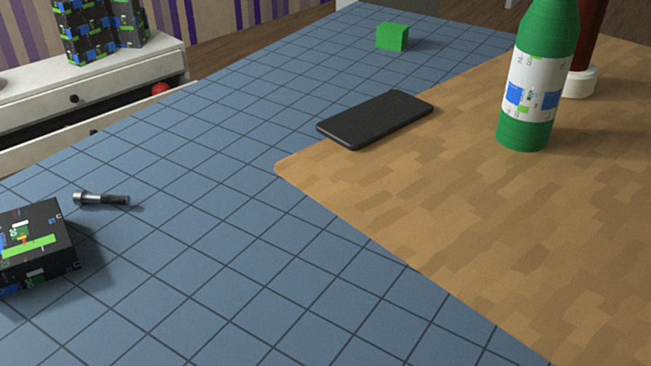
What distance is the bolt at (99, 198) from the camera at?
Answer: 21.1 inches
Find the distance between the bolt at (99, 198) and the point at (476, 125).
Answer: 17.4 inches
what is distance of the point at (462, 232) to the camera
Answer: 20.0 inches
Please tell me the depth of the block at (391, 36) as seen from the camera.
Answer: 33.6 inches
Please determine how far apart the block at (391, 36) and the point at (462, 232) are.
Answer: 17.5 inches
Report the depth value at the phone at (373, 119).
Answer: 26.2 inches
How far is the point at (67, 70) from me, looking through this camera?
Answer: 67.1 inches
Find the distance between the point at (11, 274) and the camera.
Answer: 17.3 inches
